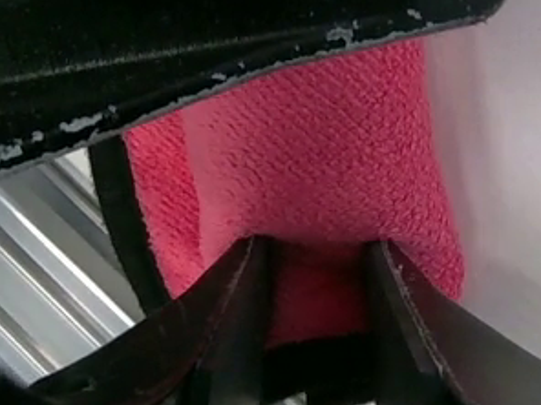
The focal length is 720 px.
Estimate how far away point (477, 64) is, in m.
0.143
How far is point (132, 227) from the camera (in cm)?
16.1
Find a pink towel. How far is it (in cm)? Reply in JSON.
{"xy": [313, 157], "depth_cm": 13.3}
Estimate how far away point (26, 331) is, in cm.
23.5
